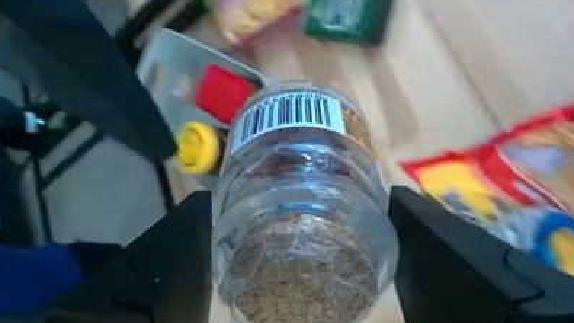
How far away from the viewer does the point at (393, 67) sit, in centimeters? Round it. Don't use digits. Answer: Forty-five centimetres.
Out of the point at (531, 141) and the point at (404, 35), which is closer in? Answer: The point at (531, 141).
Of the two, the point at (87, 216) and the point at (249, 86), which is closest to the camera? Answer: The point at (249, 86).
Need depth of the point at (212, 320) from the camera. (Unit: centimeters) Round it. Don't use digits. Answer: Fifty-five centimetres.
